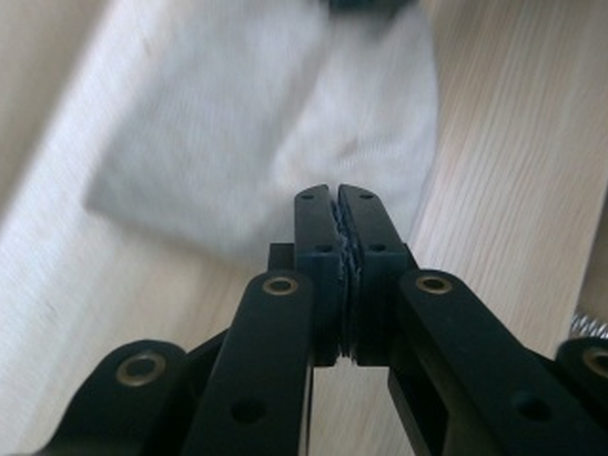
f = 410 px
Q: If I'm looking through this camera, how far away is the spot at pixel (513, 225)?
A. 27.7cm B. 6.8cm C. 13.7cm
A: C
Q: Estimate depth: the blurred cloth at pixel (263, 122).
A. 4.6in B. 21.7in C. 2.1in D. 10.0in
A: A
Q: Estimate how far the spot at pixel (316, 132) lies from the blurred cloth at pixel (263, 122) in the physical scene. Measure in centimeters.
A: 1.5cm
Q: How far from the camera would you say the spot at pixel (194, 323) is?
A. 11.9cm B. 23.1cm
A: A
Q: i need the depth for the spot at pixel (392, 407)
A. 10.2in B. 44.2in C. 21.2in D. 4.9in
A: D
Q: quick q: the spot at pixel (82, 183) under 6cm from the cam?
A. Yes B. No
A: B
